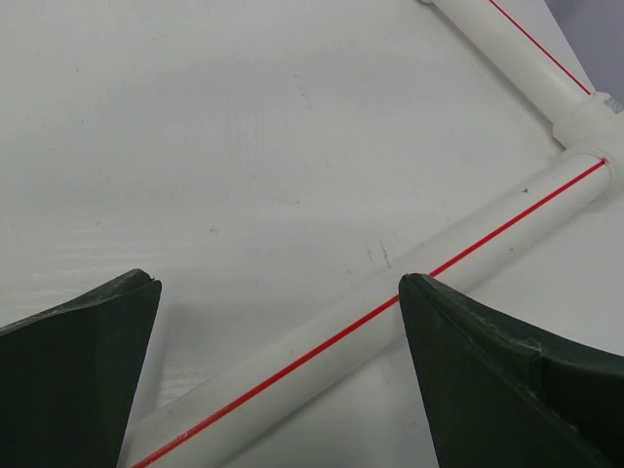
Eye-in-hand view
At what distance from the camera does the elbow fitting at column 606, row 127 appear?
~9 in
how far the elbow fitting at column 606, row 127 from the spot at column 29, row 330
~11 in
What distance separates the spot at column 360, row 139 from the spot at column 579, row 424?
~8 in
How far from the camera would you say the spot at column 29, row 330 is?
~3 in
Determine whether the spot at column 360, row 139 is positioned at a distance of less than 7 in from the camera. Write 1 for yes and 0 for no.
0
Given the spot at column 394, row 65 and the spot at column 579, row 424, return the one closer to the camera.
the spot at column 579, row 424
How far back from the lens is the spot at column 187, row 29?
~10 in
